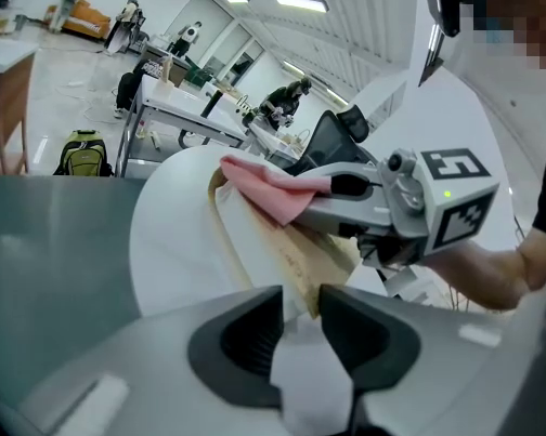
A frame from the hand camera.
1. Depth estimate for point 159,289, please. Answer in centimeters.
Looks like 10.7cm.
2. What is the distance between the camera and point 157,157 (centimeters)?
Depth: 92.6cm.
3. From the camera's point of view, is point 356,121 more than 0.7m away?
yes
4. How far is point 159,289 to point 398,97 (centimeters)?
Looks like 360.5cm.
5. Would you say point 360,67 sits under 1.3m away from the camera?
no
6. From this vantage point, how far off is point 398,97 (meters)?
It's about 1.894m away.
